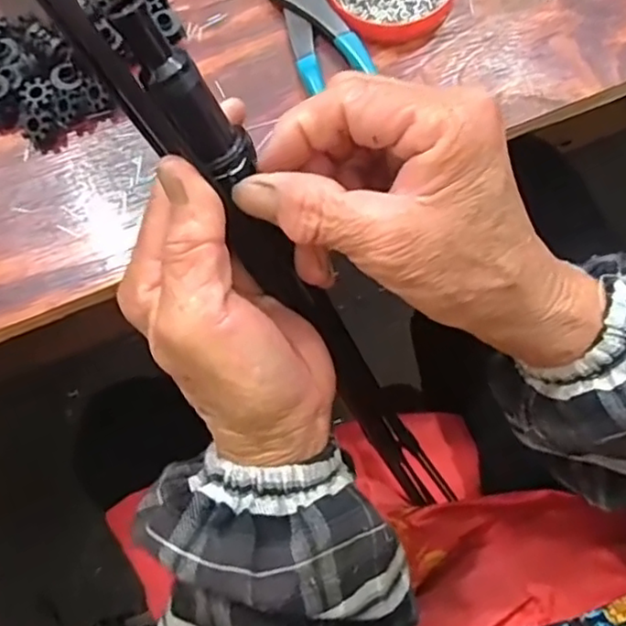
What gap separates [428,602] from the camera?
1.231 feet

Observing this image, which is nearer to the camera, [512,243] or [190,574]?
[512,243]

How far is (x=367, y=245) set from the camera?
0.216 meters

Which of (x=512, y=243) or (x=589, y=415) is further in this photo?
(x=589, y=415)

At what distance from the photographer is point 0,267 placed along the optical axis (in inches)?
14.18

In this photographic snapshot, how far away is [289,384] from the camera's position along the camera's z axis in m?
0.245

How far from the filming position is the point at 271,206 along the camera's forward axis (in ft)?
0.754

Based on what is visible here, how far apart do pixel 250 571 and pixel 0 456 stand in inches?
43.59

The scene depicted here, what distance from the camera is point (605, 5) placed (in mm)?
373

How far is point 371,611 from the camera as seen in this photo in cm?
26.8

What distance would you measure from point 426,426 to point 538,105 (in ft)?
1.026

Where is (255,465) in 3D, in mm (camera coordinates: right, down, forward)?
(-21, 58, 255)

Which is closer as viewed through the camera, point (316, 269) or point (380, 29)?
point (316, 269)

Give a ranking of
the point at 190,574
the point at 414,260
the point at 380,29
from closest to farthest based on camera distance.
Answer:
1. the point at 414,260
2. the point at 190,574
3. the point at 380,29

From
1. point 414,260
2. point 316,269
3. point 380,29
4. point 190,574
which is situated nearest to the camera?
point 414,260

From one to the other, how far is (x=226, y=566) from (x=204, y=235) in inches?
4.62

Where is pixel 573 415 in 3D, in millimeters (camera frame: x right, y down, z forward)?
(103, 40, 254)

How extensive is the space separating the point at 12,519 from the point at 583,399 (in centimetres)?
119.7

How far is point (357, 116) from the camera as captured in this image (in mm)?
216

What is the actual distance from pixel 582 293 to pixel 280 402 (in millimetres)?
121

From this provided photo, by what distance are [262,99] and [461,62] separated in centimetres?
12.0

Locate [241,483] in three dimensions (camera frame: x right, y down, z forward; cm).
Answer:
(-2.7, 6.4, 25.4)

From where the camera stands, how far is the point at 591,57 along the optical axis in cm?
36.5
